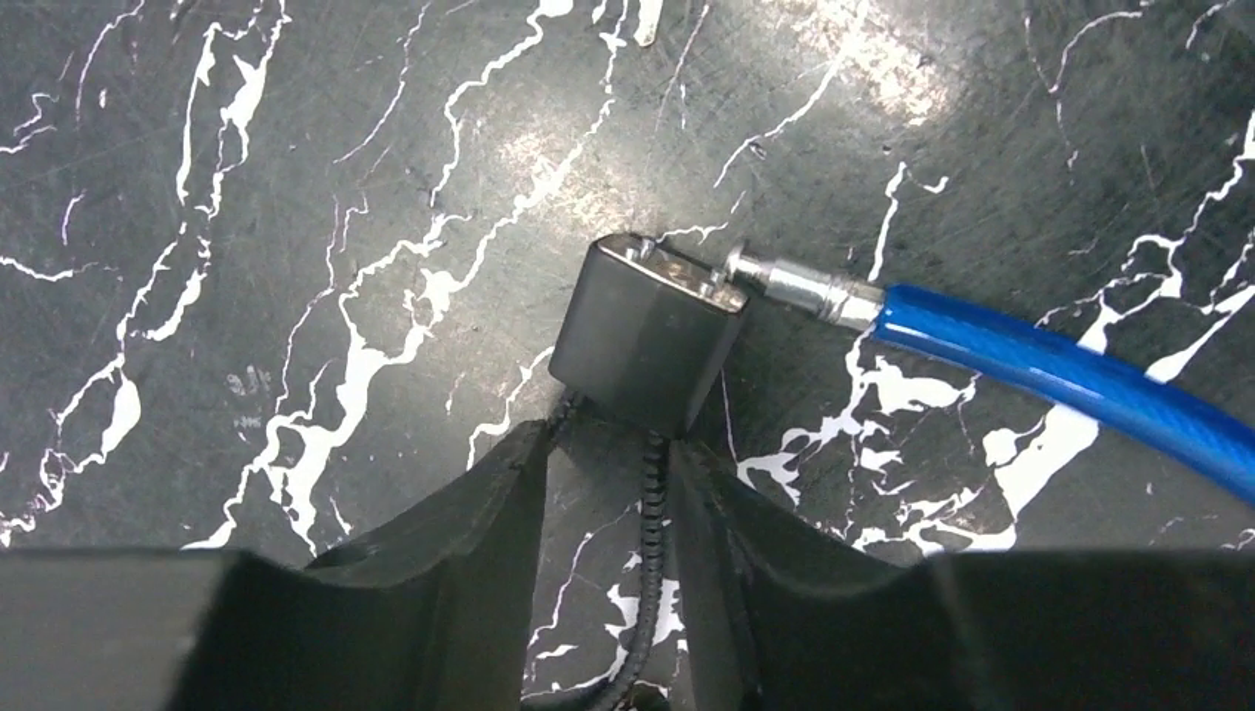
Operator: Any idea how wide the lock at column 651, row 325 is?
Robot: 3.3 centimetres
